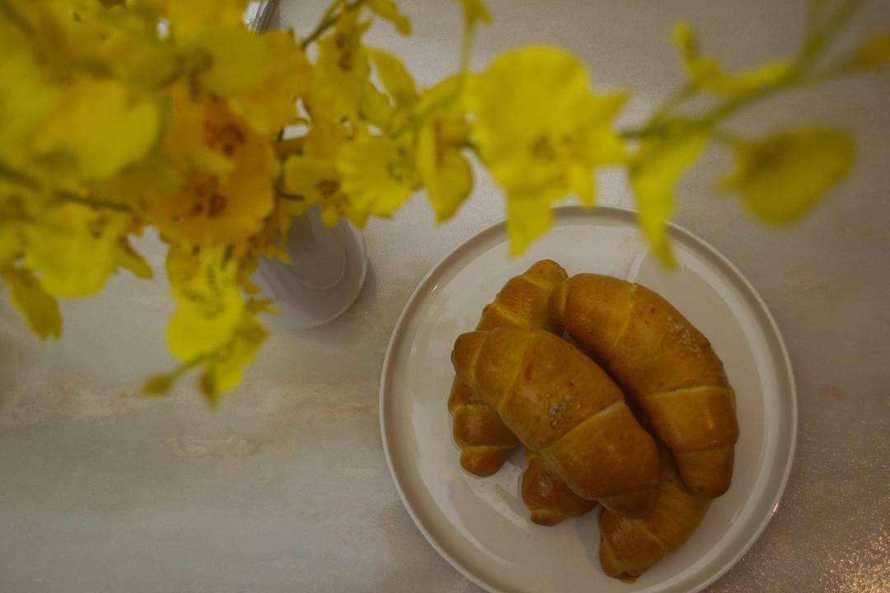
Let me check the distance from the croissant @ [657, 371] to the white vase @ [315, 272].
roughly 17.6 cm
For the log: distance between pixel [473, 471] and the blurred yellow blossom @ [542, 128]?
Somewhere around 25.7 cm.
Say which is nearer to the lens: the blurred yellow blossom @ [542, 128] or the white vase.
The blurred yellow blossom sits closer.
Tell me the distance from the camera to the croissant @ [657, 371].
It's 40.9 cm away.
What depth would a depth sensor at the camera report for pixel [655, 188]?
Looks like 20.1 cm.
